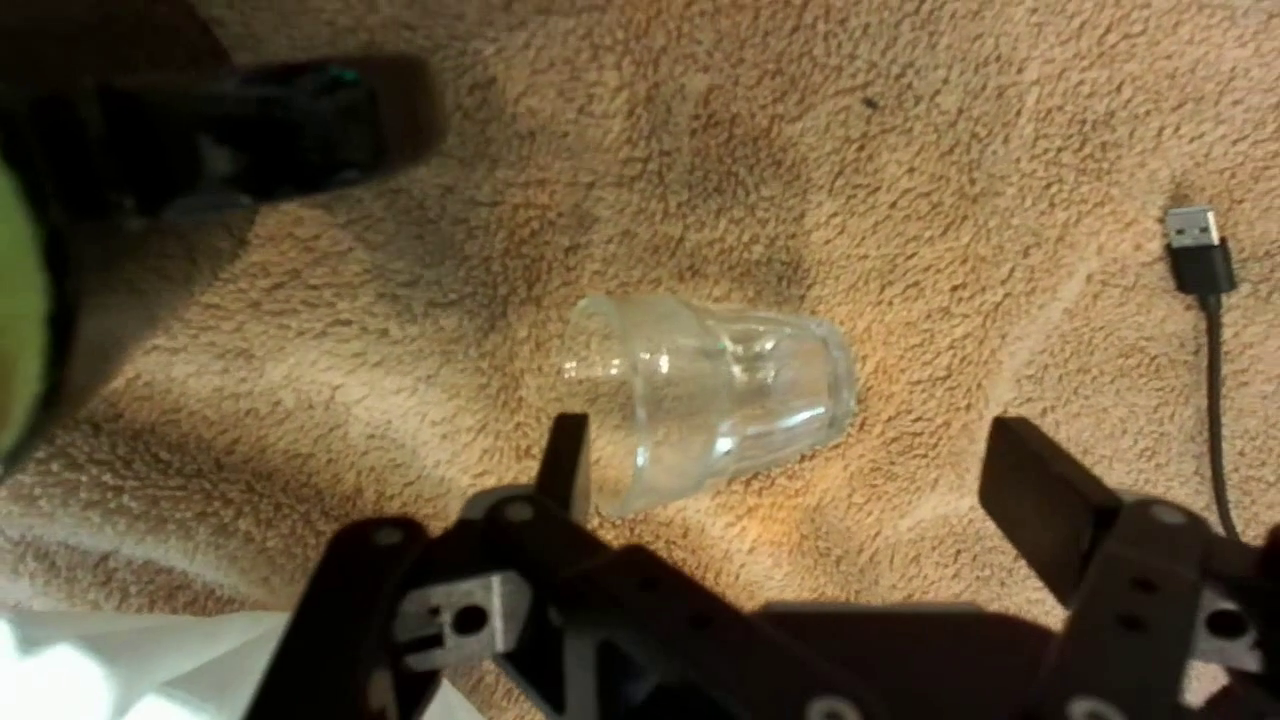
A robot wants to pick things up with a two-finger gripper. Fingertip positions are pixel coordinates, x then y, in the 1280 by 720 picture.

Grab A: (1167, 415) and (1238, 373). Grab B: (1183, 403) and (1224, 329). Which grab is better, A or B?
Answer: A

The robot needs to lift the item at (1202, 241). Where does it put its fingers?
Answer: [[1169, 391], [1236, 352]]

